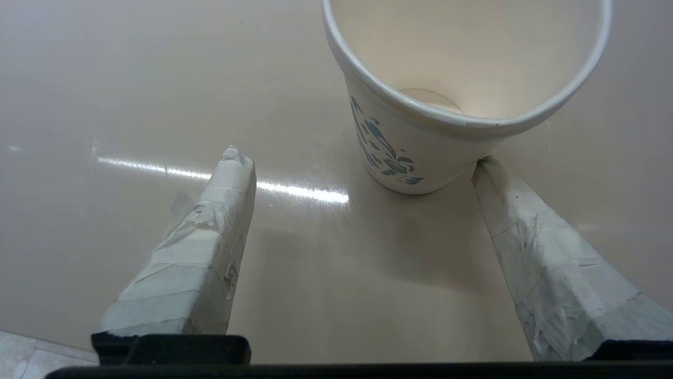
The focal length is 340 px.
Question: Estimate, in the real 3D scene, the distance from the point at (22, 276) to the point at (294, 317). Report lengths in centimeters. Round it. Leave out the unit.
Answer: 14

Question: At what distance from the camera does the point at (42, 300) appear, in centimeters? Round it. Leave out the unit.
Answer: 16

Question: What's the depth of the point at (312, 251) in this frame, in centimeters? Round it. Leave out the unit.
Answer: 16

